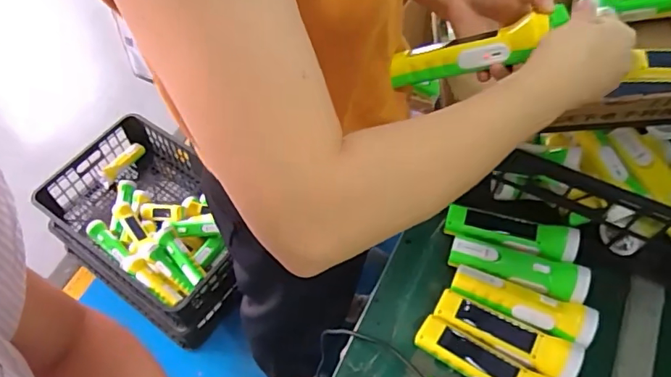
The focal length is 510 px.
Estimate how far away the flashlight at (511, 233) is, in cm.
69.1
